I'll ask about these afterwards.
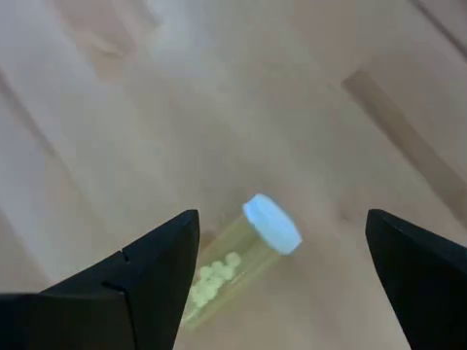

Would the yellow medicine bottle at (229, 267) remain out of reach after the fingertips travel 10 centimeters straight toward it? Nope
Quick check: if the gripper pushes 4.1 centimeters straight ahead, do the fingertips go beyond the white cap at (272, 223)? Yep
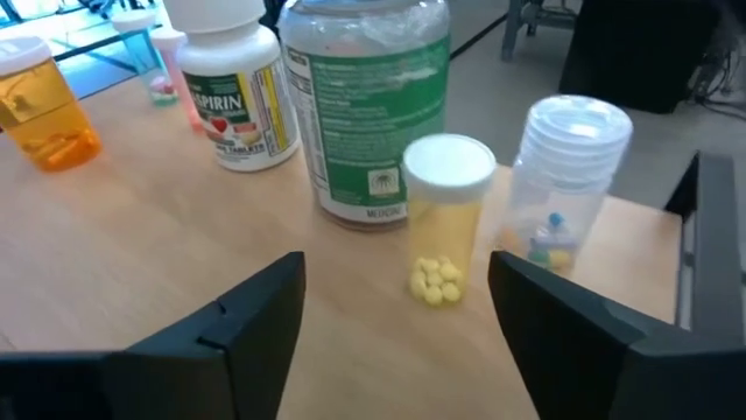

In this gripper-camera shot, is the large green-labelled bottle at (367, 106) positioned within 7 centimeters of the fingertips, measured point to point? Yep
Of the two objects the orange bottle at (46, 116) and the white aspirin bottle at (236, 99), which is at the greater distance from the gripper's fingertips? The orange bottle
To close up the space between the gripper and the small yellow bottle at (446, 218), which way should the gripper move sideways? Right
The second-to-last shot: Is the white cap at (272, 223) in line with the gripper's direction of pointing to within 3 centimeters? Yep
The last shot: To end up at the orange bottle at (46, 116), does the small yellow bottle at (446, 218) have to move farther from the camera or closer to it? Farther
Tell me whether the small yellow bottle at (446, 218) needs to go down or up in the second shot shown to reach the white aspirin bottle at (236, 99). Up
